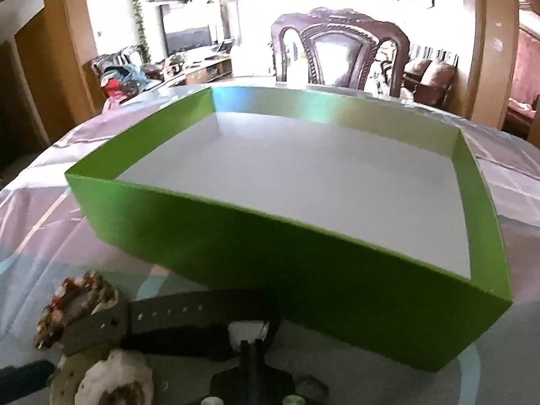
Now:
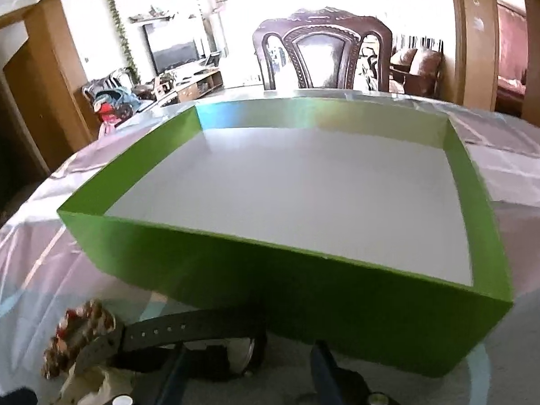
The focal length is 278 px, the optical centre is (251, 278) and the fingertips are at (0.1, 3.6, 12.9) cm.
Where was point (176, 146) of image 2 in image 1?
[188, 124]
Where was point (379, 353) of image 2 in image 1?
[378, 344]
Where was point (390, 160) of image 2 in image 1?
[397, 163]
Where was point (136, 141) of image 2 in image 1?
[147, 116]
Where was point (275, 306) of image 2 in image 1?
[283, 287]
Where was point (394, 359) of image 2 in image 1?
[392, 350]
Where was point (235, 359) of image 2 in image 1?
[241, 336]
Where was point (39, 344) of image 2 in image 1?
[29, 312]
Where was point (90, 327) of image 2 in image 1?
[90, 300]
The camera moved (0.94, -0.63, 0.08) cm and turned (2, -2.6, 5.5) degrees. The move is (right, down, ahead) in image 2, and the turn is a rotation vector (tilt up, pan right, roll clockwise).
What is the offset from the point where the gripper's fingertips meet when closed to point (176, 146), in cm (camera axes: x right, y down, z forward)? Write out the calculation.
Same point in image 1: (188, 124)
Lens distortion: too large to triangulate
Estimated depth ~ 27.0 cm
Right of the camera ~ -8.2 cm
Down from the camera ~ -14.3 cm
From the fingertips = (right, down, depth) - fingertips = (-8.2, -14.3, 27.0) - (0.1, 3.6, 12.9) = (-8.3, -17.9, 14.1) cm
Would the fingertips close on that exact spot? no
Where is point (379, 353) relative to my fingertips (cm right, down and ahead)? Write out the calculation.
Same point in image 1: (378, 344)
Lens distortion: significant, but it mostly cancels in the depth
Without the rotation = (378, 344) rotated by (-2, 2.6, -5.5) degrees = (401, 342)
Disparity in x = 401 - 379 = 22 px
Pixels from centre = 401 - 251 = 150 px
Depth = (focal length * move right - pixels from centre * move ahead) / disparity = (278 * 0.94 - 150 * 0.08) / 22 = (261.32 - 12) / 22 = 249.32 / 22 = 11.3 cm
Right of the camera ~ 5.8 cm
Down from the camera ~ 3.4 cm
From the fingertips = (right, down, depth) - fingertips = (5.8, 3.4, 11.3) - (0.1, 3.6, 12.9) = (5.7, -0.2, -1.6) cm
Would the fingertips close on that exact spot? no
